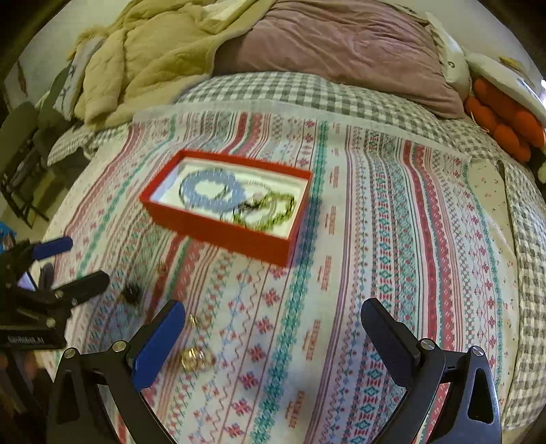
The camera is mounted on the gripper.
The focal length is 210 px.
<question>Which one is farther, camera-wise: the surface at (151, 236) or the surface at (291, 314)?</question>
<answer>the surface at (151, 236)</answer>
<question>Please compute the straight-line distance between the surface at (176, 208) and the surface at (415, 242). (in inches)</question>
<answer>11.1 inches</answer>
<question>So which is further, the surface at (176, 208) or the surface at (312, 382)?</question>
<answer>the surface at (176, 208)</answer>
